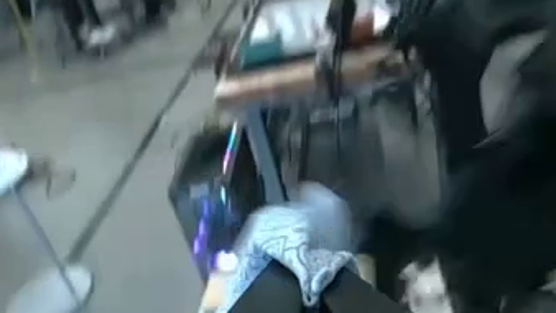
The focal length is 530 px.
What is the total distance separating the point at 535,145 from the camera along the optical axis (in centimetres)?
25.6

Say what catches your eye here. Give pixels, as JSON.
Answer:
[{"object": "pale cloth", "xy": [293, 241]}]

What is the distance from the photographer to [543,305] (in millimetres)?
268

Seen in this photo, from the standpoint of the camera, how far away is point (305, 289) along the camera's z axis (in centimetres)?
8.6

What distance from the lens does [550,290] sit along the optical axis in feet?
0.87

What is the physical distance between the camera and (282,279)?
3.47 inches

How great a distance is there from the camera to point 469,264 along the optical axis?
275 millimetres
